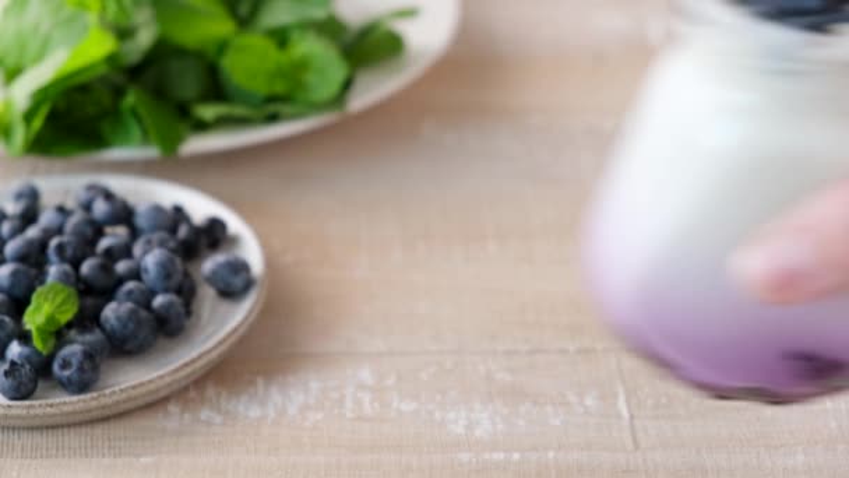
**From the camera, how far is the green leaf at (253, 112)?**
614 mm.

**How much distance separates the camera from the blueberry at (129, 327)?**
508 mm.

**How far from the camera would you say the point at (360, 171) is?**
625 mm.

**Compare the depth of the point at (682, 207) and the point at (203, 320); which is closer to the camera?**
The point at (682, 207).

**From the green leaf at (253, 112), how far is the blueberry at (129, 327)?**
125 mm.

